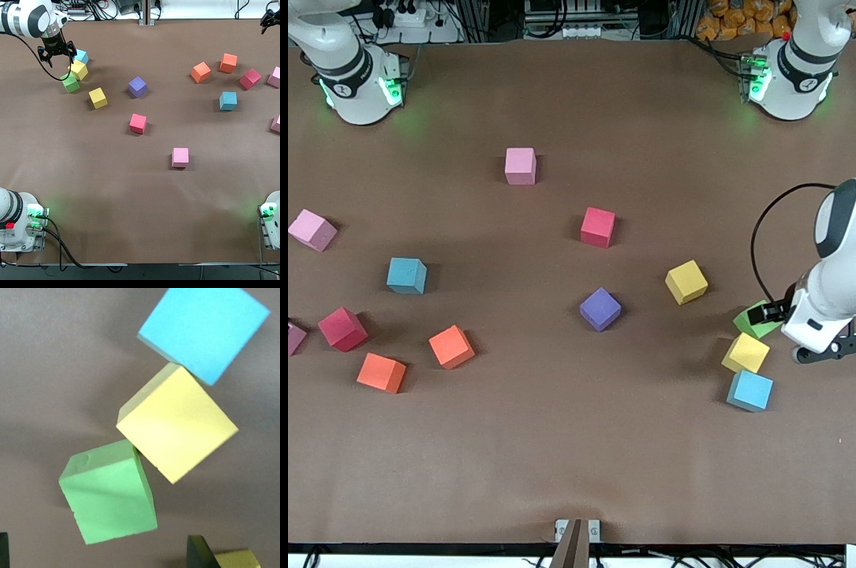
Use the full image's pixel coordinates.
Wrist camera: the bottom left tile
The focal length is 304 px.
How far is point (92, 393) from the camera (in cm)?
27.0
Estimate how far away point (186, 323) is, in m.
0.193
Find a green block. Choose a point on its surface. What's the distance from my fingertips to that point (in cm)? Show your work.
Where the fingertips would meet: at (98, 550), depth: about 16.4 cm
Green block: at (108, 491), depth: about 22.7 cm
Forward = object depth - fingertip depth = 22.7 - 16.4 = 6.3 cm
Right of the fingertips: about 0.4 cm
Down from the fingertips: about -2.0 cm
Total distance = sqrt(forward^2 + right^2 + down^2) = sqrt(6.3^2 + 0.4^2 + (-2.0)^2) = 6.6 cm
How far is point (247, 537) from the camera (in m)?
0.301
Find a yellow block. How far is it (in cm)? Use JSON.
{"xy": [177, 422], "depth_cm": 20.8}
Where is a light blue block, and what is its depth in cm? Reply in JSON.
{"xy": [204, 316], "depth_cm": 19.1}
